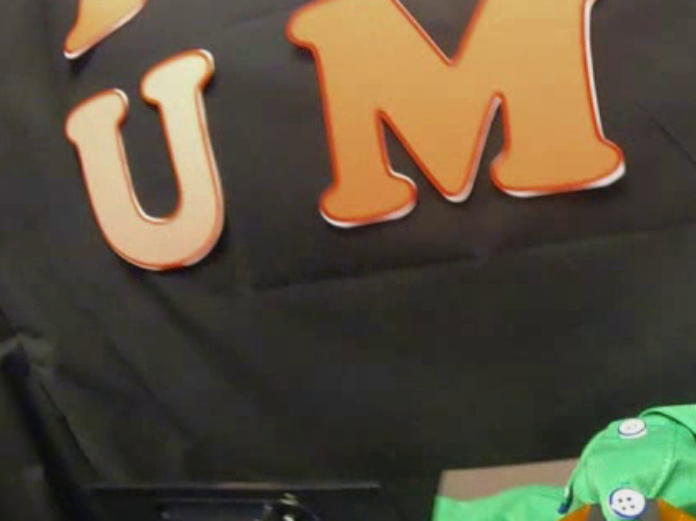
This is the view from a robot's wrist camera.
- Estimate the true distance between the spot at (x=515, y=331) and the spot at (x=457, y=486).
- Looks like 34.9 centimetres.
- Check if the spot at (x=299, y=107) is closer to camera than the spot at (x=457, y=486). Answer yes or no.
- no
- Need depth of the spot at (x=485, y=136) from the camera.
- Maybe 60.5 centimetres.
